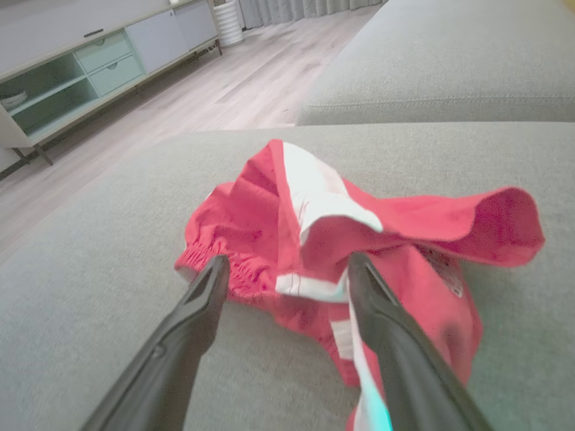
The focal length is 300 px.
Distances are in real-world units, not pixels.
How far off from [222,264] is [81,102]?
8.138 ft

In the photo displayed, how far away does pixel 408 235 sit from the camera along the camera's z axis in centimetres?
12.5

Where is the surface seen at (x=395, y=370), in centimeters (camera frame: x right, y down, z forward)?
(2.5, 3.7, 6.6)

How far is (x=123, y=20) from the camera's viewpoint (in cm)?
241.4

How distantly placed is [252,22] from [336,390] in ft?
14.51

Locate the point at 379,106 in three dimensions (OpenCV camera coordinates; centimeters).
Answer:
(16.5, -19.6, 54.6)

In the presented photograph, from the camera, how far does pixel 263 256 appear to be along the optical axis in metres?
0.21

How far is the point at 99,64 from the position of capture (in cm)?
197.3

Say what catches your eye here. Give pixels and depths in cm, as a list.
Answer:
- cabinet [80,78]: 189.5 cm

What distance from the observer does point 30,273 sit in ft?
1.10

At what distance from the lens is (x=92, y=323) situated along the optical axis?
250 mm

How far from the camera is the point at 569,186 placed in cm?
22.6

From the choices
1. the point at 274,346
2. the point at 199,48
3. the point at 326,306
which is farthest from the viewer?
the point at 199,48

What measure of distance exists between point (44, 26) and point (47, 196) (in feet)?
4.26

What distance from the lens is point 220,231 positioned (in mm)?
225

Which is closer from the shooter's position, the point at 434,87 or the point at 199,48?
the point at 434,87

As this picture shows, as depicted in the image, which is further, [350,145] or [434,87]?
[434,87]

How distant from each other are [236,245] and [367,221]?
129 millimetres
